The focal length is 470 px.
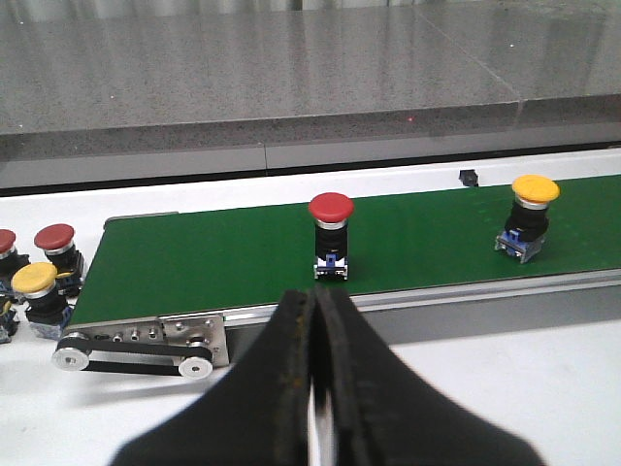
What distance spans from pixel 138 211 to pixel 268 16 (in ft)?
2.208

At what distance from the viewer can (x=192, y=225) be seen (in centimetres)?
50.3

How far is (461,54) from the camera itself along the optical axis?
854 mm

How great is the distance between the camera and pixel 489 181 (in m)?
0.682

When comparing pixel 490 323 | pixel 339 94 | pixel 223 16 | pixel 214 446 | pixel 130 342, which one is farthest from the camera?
pixel 223 16

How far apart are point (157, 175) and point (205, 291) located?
1.079 feet

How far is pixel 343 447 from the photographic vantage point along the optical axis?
0.216ft

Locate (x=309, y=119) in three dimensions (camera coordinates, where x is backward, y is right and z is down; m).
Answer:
(-0.662, -0.003, -0.127)

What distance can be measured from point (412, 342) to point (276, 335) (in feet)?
1.286

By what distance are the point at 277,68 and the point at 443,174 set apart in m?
0.339

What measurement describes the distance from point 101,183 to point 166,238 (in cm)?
27.3

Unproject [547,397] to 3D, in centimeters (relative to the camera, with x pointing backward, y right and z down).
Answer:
(-40.5, 19.9, 15.7)

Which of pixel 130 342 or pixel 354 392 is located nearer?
pixel 354 392

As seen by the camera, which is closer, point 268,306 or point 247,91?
point 268,306

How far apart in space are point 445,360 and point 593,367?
0.421 ft

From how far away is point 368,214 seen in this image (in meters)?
0.509

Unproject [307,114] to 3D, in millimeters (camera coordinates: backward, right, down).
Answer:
(-661, -6, -135)

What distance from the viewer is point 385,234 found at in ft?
1.577

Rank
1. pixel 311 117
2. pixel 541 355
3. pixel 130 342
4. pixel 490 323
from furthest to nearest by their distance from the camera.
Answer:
pixel 311 117 → pixel 490 323 → pixel 541 355 → pixel 130 342

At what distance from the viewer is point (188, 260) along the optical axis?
458 mm

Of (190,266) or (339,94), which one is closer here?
(190,266)

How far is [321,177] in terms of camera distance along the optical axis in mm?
706

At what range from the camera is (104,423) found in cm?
39.8
